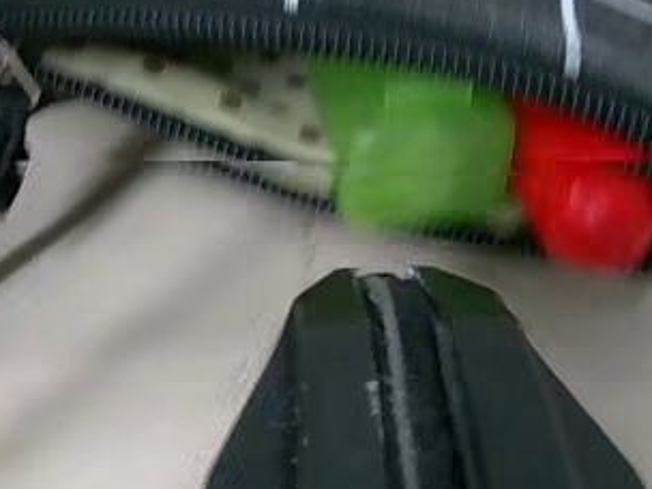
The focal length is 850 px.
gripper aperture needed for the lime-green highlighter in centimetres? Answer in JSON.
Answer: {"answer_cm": 2.6}
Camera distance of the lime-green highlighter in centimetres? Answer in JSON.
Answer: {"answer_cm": 12.0}
